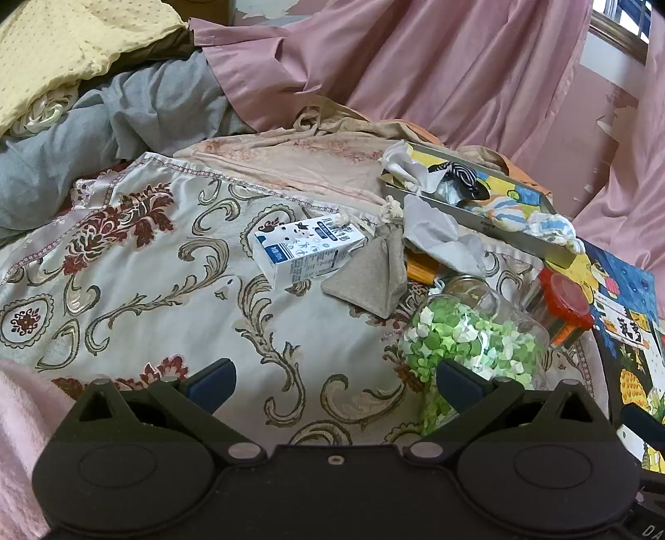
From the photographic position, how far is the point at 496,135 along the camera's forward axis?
0.657m

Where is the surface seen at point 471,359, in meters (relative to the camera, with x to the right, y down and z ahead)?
(0.103, 0.056, 0.219)

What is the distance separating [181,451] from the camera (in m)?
0.054

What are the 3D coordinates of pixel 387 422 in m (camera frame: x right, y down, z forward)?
(0.041, 0.111, 0.234)

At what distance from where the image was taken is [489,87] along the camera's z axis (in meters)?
0.584

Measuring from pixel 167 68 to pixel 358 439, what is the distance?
608mm

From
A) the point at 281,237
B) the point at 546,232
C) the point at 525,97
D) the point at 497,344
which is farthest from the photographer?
the point at 525,97

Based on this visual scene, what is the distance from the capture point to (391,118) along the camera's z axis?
65.9cm

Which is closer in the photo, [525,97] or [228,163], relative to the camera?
[228,163]

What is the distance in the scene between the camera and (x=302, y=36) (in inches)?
19.01

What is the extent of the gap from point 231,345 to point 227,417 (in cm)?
6.6

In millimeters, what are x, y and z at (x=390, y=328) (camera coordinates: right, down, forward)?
(53, 41, 303)

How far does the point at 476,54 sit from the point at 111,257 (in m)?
0.840

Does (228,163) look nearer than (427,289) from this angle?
No

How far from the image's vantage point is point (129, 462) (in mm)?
46

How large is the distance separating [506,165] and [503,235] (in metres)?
0.317

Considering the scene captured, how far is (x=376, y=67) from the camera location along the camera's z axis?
56.7 centimetres

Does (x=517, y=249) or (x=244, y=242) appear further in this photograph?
(x=517, y=249)

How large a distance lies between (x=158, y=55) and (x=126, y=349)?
1.595ft

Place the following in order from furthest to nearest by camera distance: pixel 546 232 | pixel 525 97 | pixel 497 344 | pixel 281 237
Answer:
pixel 525 97, pixel 546 232, pixel 281 237, pixel 497 344

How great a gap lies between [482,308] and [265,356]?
19.9cm

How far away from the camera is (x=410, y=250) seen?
35.6 cm

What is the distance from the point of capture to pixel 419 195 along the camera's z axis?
1.477 ft
